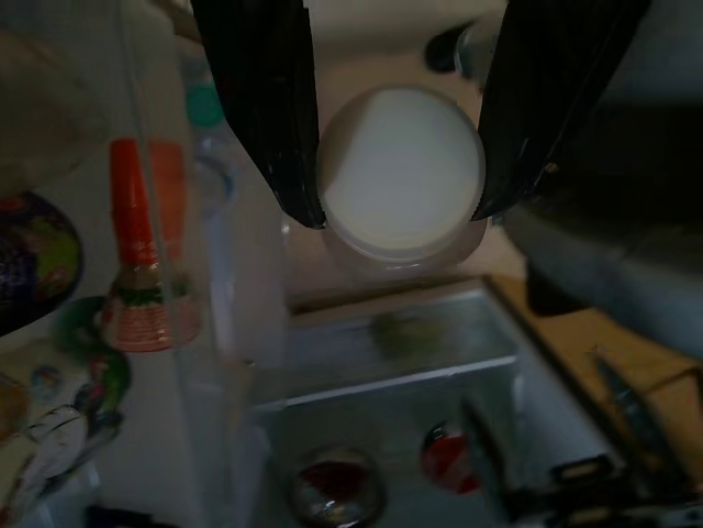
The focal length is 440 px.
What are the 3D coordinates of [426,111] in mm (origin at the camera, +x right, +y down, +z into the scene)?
(16, -34, 91)

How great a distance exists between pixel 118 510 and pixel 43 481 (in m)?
0.112

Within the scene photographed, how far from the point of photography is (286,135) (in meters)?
0.077

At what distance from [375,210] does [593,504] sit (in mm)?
244

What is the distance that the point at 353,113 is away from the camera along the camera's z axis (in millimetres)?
92

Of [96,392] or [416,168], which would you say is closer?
[416,168]

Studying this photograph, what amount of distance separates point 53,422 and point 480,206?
194 millimetres

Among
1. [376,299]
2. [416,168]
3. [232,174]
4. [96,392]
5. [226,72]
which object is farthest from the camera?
[376,299]

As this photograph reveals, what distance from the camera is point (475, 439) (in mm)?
249

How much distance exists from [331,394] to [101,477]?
17.62 inches

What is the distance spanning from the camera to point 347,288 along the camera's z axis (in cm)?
91.5

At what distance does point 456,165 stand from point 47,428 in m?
0.194

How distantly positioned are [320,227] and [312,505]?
0.722 metres

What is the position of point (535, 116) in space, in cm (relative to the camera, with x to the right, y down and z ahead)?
(3.2, -2.7, 7.4)

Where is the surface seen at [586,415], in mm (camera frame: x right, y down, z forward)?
(290, 179, 531)

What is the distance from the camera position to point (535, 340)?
2.260 ft

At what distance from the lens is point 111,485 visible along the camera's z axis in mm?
269

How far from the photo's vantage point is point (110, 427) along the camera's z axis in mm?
226

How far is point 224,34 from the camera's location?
0.215 feet

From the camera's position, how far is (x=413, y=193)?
0.308ft

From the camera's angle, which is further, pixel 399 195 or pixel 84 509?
pixel 84 509

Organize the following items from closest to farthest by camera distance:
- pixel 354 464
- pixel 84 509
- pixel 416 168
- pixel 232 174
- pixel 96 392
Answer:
pixel 416 168 → pixel 96 392 → pixel 84 509 → pixel 232 174 → pixel 354 464

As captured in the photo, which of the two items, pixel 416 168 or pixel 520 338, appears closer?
pixel 416 168
